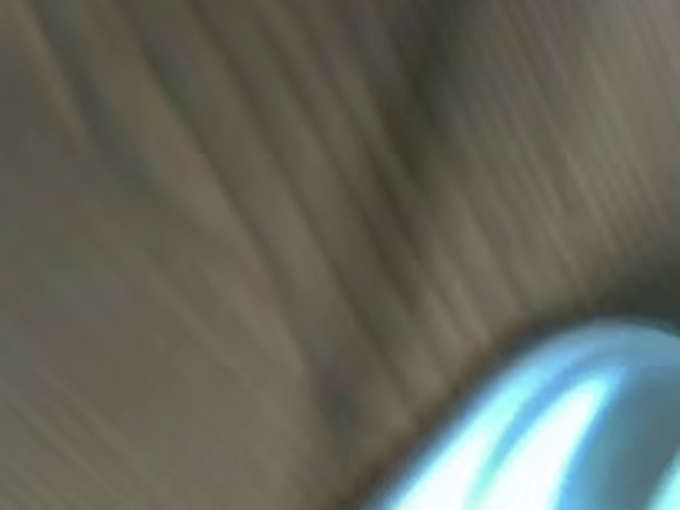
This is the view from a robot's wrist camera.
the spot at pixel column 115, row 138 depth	0.263 metres
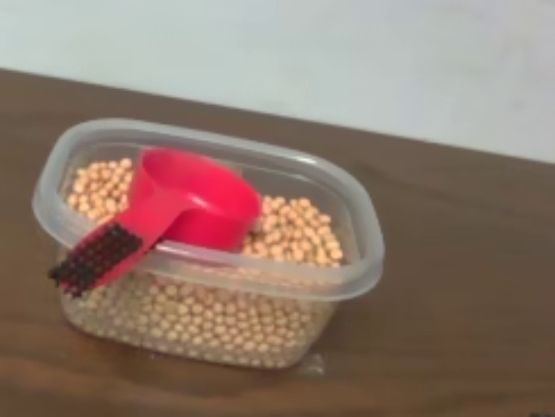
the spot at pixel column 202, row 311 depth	0.325 metres
